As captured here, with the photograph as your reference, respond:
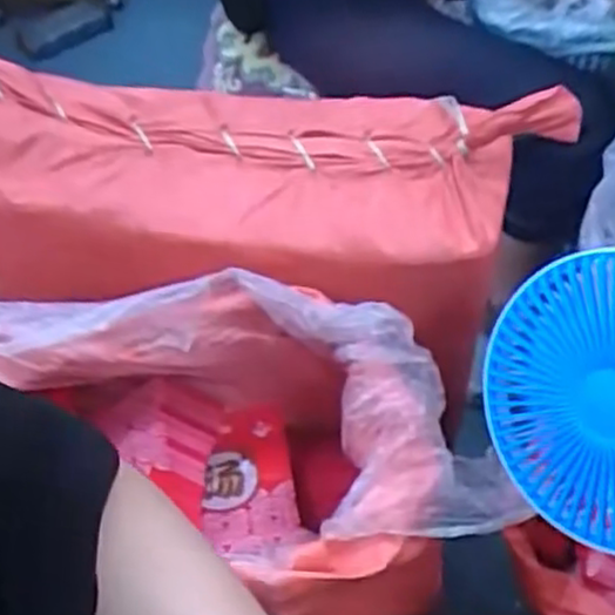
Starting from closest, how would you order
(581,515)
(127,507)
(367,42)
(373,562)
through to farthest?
(127,507)
(581,515)
(373,562)
(367,42)

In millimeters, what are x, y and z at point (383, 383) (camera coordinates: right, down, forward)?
(51, 51, 574)

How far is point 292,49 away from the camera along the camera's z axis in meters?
1.21

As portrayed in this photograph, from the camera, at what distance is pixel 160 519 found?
0.40 m

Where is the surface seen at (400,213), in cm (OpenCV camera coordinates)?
(7.0, -7.1, 63.2)

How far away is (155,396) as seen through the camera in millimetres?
720

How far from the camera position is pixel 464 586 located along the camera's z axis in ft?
3.77

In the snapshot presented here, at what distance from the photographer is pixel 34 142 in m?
0.64

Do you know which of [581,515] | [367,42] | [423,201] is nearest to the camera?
[581,515]

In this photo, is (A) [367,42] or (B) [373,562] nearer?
(B) [373,562]

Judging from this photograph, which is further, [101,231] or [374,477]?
[101,231]

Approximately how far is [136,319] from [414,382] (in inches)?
7.87

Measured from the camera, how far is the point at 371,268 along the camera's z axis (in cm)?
62.5

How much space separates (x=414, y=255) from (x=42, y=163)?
291 mm

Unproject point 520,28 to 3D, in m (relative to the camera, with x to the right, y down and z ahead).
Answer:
(0.297, -0.389, 1.175)

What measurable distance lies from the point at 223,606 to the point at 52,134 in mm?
402

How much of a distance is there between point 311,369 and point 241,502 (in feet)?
0.43

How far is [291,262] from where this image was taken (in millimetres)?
640

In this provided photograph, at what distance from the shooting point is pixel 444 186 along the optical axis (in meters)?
0.64

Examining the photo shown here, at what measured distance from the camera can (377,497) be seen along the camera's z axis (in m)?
0.54

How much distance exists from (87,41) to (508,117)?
70.04 inches

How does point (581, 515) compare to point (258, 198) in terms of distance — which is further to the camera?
point (258, 198)

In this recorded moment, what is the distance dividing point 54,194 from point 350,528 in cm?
33.1
